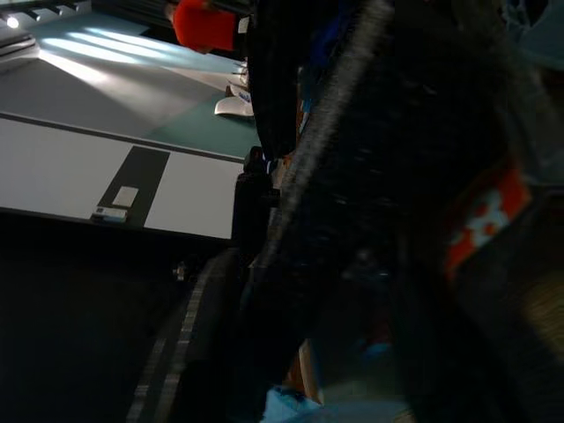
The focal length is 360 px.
Looking through the camera, the point at (210, 325) is about 0.07 m away.
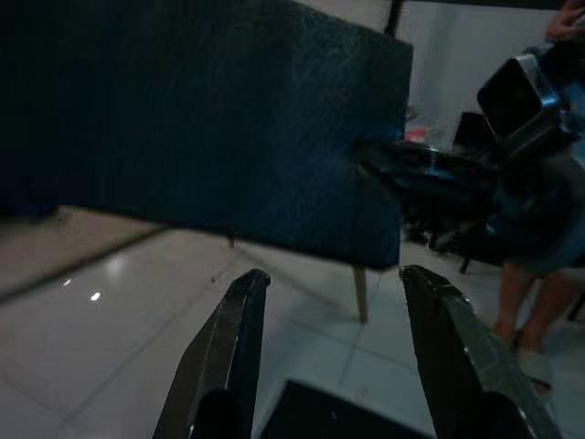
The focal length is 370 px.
Looking through the camera, the point at (186, 376) is about 0.07 m away.
